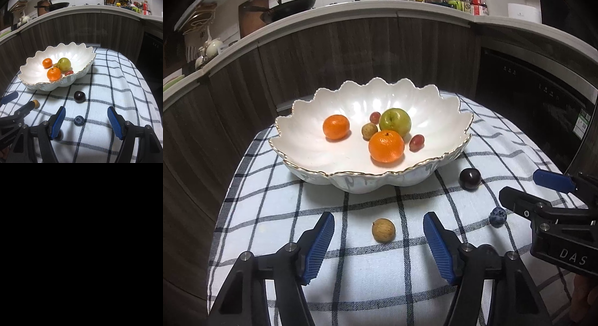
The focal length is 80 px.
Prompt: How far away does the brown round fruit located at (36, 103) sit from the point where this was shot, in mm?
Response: 176 millimetres.

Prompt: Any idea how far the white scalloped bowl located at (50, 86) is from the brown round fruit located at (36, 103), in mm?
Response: 67 millimetres.

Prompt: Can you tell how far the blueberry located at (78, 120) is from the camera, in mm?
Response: 139 millimetres.

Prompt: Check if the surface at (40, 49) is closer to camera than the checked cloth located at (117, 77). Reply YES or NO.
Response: NO.

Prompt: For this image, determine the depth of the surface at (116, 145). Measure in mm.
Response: 97 millimetres.

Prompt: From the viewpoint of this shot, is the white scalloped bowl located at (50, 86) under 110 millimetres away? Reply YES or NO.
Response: NO.

